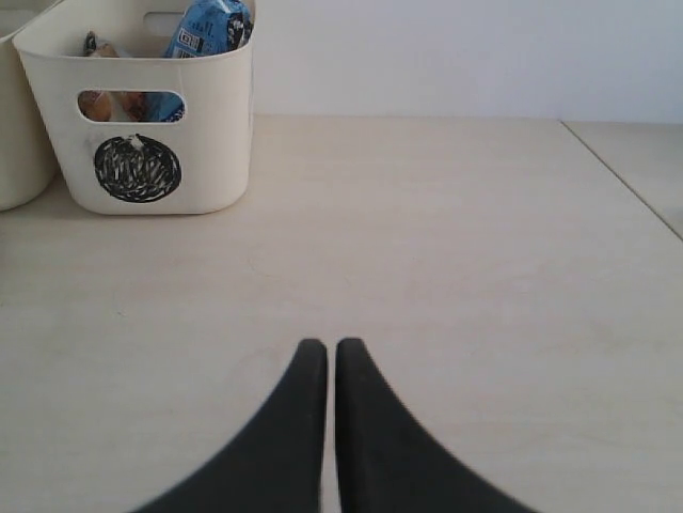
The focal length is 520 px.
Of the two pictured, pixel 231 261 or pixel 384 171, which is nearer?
pixel 231 261

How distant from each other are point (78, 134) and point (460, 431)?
35.0cm

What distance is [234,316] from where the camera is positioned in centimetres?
37.7

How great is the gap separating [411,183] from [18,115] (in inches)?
14.00

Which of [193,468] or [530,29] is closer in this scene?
[193,468]

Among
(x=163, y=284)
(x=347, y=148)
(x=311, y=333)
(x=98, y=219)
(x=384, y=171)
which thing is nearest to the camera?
(x=311, y=333)

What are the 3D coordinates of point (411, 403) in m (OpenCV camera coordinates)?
(0.044, 0.104, 0.324)

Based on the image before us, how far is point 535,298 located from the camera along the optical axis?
0.408 metres

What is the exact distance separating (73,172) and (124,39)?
0.694 ft

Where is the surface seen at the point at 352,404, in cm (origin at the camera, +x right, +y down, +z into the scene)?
(0.2, 2.8, 8.7)

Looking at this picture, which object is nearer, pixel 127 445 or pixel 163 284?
pixel 127 445

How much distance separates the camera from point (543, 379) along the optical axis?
34.4 centimetres

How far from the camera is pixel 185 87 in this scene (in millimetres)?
392

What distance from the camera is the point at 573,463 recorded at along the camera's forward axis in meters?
0.297

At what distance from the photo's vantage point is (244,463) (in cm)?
7.0

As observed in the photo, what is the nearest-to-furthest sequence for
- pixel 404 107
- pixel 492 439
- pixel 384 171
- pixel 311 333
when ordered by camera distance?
pixel 492 439
pixel 311 333
pixel 384 171
pixel 404 107

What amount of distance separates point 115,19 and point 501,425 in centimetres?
53.9

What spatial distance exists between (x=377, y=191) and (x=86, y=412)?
322 mm

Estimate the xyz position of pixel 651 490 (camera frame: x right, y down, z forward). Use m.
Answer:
(0.169, 0.138, 0.287)

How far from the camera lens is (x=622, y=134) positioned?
0.666 m

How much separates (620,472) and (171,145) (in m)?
0.377

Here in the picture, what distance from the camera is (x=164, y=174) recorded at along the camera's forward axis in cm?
44.0

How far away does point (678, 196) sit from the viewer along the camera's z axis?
54.8cm
